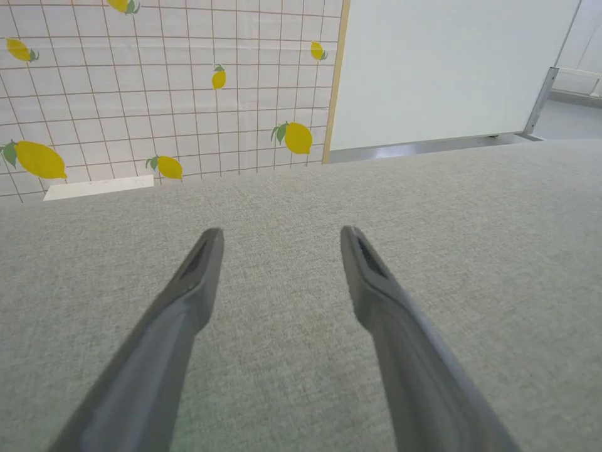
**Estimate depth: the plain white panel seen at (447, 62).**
The depth is 111 cm.

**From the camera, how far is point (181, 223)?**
I'd estimate 21 cm.

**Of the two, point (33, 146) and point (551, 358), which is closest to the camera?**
Should be point (551, 358).

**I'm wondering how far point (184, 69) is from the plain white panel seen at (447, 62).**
Looks like 94 cm.

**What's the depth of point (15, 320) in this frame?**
Around 13 cm.

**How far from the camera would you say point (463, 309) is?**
16 cm, roughly.

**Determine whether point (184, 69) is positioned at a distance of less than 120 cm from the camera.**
yes

